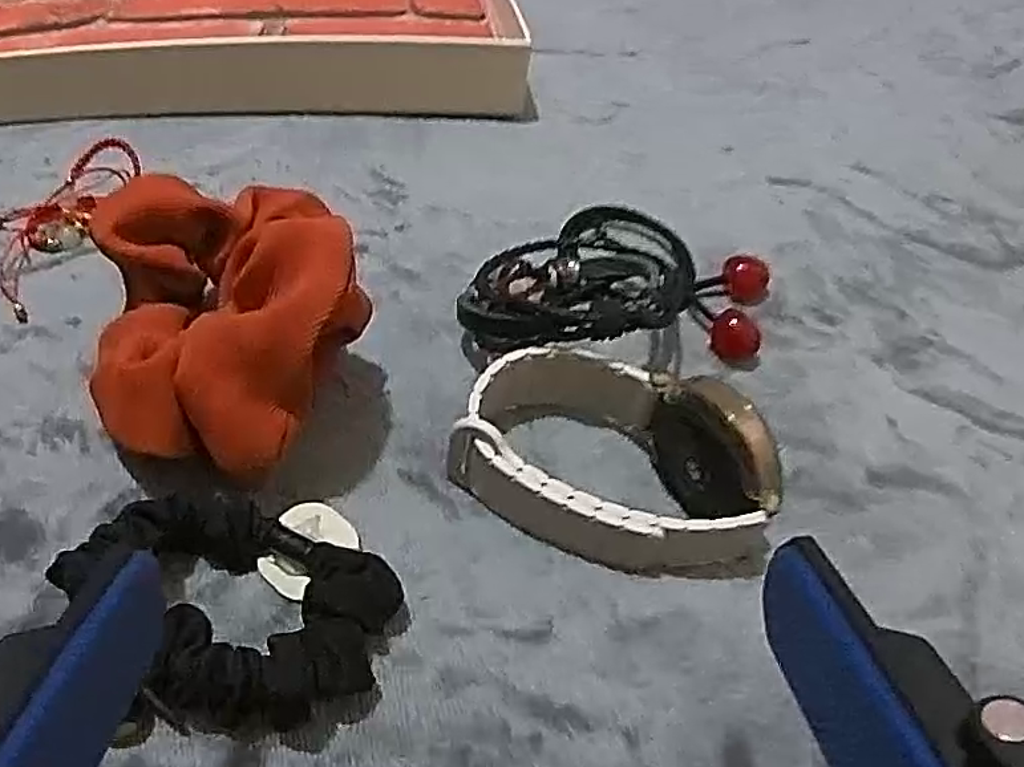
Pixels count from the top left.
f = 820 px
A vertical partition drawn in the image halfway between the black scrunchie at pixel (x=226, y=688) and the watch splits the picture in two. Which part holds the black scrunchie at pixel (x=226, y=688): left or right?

Left

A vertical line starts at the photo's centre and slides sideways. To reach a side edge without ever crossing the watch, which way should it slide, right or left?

Left

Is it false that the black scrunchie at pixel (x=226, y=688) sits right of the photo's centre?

Yes

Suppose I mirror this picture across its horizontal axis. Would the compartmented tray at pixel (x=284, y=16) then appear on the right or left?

Left

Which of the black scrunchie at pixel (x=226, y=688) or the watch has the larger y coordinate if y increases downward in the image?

The black scrunchie

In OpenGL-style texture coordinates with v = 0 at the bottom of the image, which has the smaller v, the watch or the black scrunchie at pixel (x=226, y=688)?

The black scrunchie

